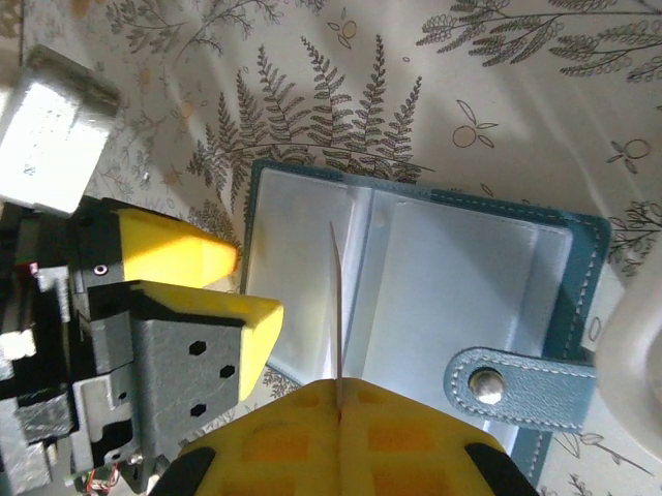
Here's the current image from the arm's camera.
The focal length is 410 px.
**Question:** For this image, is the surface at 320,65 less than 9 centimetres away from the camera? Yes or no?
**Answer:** No

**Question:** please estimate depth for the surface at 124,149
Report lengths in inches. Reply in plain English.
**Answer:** In camera coordinates, the surface at 124,149 has a depth of 11.9 inches.

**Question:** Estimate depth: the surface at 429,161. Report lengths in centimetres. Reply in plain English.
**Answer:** In this image, the depth of the surface at 429,161 is roughly 15.5 centimetres.

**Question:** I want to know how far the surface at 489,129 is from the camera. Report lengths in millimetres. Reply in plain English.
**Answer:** The distance between the lens and the surface at 489,129 is 141 millimetres.

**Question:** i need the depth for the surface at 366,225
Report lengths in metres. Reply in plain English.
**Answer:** The surface at 366,225 sits 0.163 metres from the camera.

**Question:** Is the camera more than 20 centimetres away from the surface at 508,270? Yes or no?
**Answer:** No

